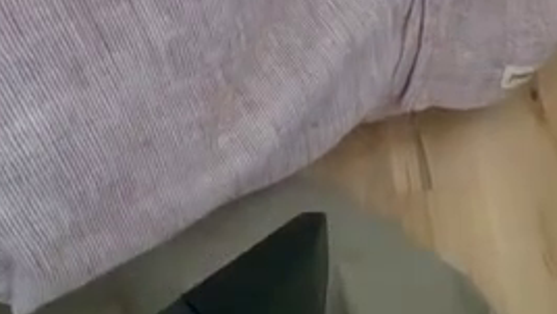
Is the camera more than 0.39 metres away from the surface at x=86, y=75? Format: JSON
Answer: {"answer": false}
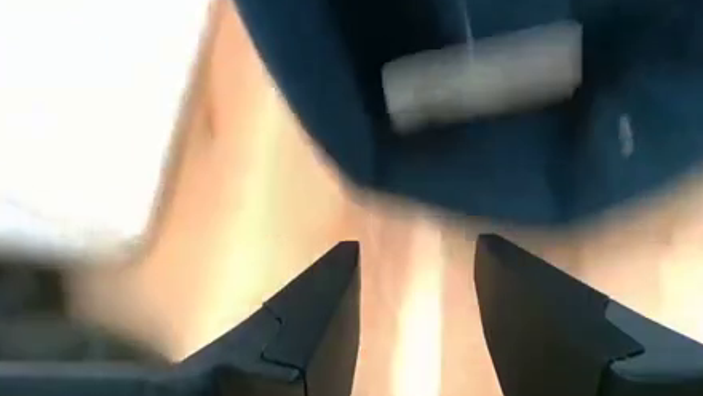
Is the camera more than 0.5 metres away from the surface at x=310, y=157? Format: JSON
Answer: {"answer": false}
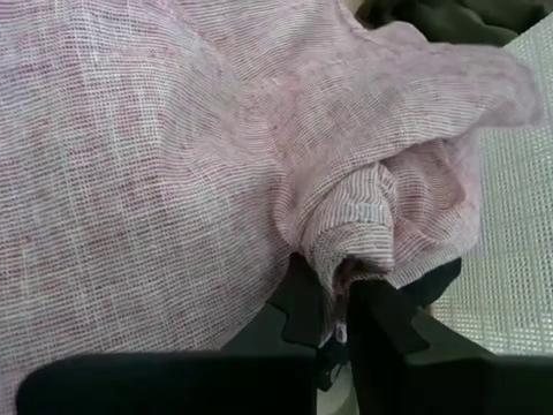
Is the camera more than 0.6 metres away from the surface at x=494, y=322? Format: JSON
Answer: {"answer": false}
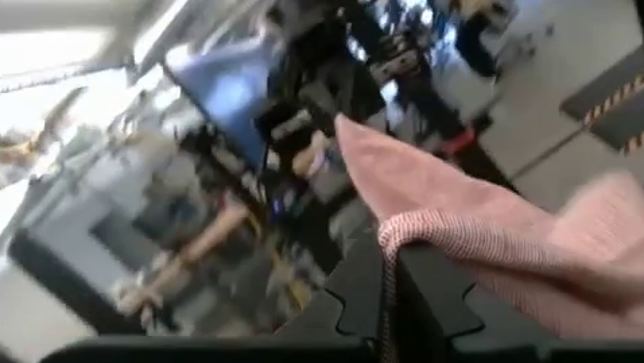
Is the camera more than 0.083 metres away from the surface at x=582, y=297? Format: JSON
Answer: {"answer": true}
